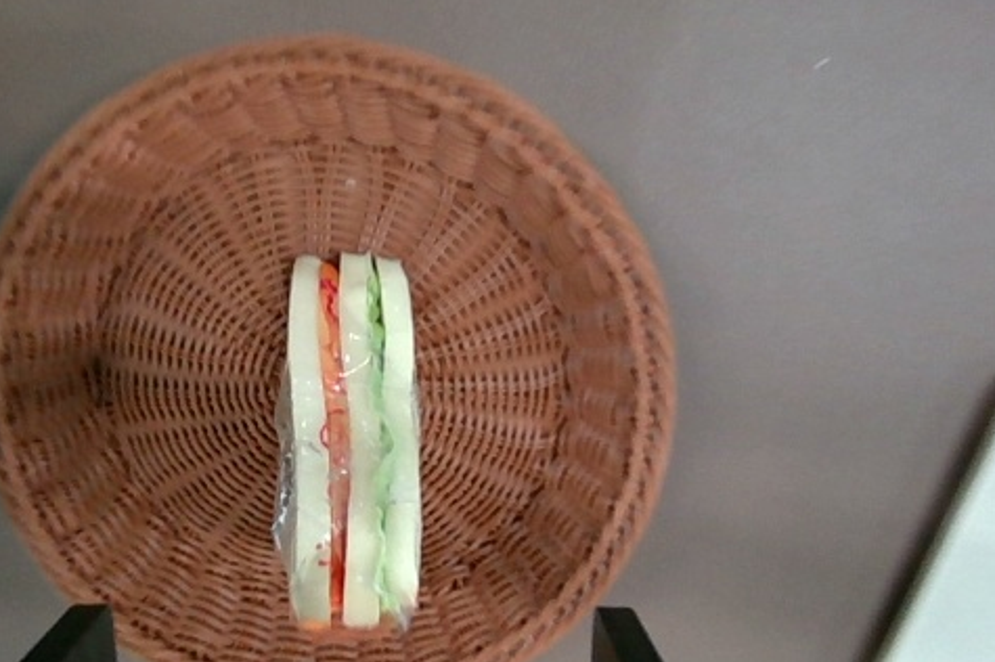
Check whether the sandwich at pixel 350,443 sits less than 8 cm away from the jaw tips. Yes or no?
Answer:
no
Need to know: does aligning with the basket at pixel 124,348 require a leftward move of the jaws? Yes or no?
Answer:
yes
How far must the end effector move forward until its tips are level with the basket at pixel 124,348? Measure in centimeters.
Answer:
21.8 cm
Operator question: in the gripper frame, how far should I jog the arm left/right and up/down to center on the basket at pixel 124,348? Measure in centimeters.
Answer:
12.3 cm to the left, 2.1 cm up
